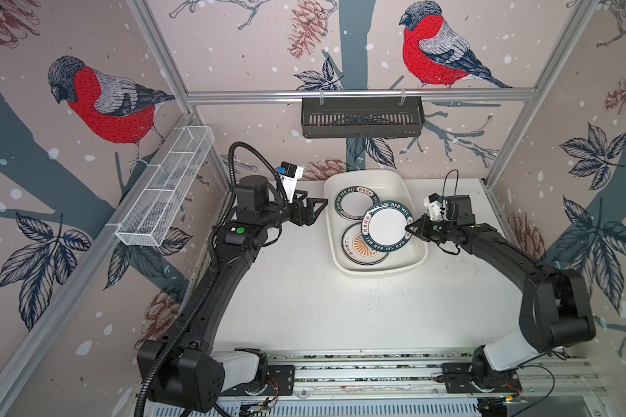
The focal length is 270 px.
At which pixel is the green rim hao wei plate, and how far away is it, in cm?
(351, 202), 115.9 cm
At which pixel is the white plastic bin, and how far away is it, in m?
(369, 213), 0.959 m
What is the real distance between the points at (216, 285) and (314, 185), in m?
0.841
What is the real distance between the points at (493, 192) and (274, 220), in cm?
105.9
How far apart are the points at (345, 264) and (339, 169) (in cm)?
45.6
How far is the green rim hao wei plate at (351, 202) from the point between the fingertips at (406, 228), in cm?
32.3
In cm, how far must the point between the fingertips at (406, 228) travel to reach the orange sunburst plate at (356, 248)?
20.4
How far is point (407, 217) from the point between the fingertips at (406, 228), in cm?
3.9
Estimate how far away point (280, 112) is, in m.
1.025
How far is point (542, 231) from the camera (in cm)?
94.5
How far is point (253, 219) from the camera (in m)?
0.575
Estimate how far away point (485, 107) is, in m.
1.006
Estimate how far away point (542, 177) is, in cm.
92.3
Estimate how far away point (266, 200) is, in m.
0.590
